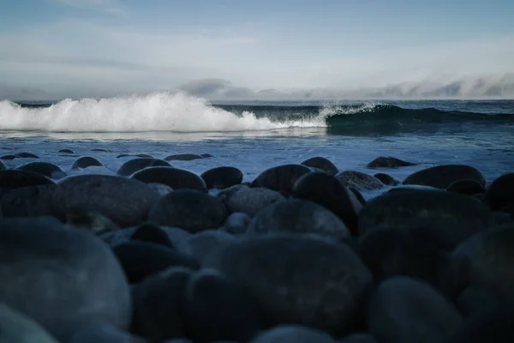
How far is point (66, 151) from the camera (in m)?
8.40
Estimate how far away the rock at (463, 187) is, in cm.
381.4
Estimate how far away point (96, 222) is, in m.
2.66
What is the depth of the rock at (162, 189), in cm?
362.9
